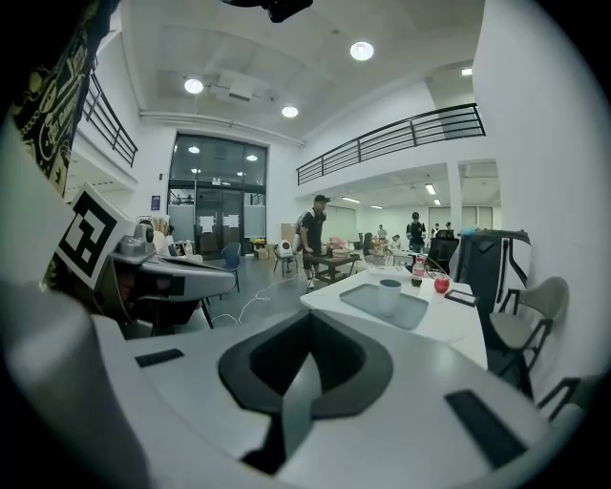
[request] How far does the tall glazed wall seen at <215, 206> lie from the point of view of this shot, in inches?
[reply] 176.1in
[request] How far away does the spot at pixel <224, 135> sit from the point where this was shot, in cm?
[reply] 409.8cm
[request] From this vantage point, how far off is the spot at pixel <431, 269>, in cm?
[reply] 160.0cm
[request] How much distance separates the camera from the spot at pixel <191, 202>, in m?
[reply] 3.948m
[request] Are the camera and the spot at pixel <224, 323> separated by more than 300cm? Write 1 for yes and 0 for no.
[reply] 0
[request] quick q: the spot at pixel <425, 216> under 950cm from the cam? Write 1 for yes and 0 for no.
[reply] 1
